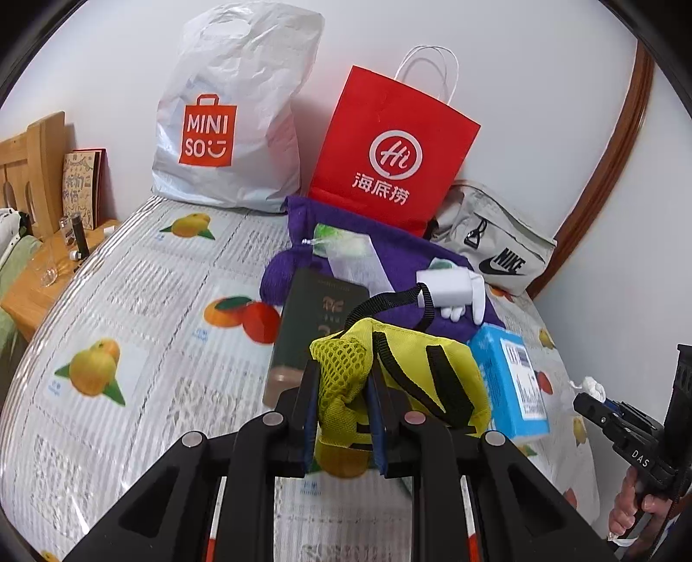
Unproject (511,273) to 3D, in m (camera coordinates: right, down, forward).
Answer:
(0.378, -0.060, 0.504)

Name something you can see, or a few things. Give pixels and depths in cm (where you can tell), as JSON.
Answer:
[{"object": "yellow pouch", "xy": [389, 372]}, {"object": "bed", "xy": [130, 303], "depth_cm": 21.7}, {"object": "wooden headboard", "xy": [35, 160]}, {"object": "plain white wall", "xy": [498, 52]}]

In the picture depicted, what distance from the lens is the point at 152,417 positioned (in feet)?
0.529

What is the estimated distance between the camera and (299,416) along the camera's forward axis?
76 mm

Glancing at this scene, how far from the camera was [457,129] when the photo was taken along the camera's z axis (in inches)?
13.14

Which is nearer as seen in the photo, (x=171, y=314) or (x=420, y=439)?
(x=420, y=439)

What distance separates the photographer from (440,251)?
474 mm

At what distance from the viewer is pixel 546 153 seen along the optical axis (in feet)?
1.447

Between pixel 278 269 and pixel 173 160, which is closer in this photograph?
pixel 278 269

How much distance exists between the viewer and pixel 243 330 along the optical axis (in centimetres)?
25.5

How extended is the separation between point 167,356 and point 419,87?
58.6 cm

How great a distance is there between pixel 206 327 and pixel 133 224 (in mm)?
225

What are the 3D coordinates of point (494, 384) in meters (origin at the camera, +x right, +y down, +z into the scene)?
(0.181, 0.100, 0.266)

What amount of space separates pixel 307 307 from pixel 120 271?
238 millimetres

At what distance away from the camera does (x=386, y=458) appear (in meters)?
0.065

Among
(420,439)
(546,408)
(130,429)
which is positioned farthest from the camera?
(546,408)

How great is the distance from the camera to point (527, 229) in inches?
18.84

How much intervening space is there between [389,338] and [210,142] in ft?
1.087
